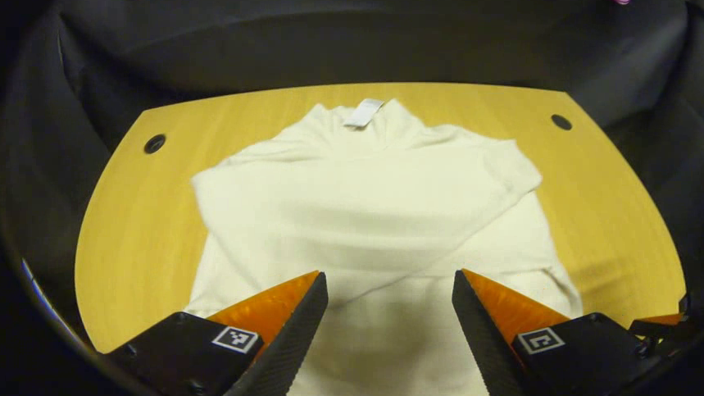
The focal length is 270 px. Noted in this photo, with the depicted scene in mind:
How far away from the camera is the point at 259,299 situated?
0.116 meters

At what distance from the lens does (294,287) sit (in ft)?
0.437

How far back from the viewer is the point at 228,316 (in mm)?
98

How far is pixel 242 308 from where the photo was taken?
0.106 meters

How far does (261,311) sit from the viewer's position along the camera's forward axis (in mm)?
106
